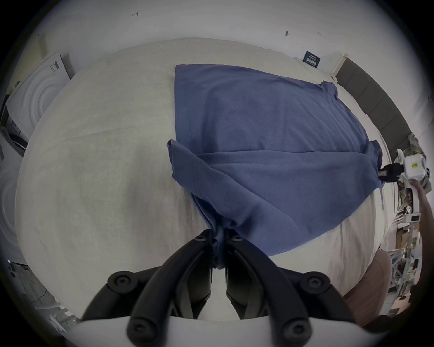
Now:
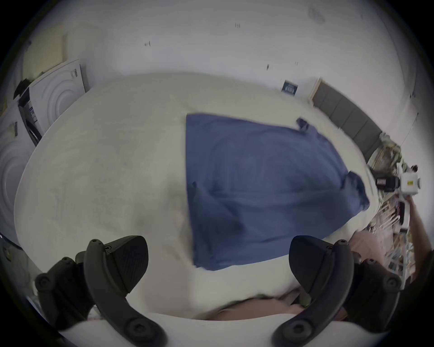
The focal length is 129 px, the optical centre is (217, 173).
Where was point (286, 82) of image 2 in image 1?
[307, 53]
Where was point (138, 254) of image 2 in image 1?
on the gripper
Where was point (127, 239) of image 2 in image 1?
on the gripper
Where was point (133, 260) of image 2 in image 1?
on the gripper
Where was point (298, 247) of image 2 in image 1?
on the gripper
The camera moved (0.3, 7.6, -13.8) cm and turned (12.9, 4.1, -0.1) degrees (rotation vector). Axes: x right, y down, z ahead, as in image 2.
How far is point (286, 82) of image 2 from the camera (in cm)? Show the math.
In image 1: (307, 53)
Lens distortion: too large to triangulate
Depth by eye ≈ 91.4 cm
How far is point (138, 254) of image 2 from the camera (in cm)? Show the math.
In image 1: it moves with the camera, so can't triangulate
Depth by eye ≈ 6.5 cm
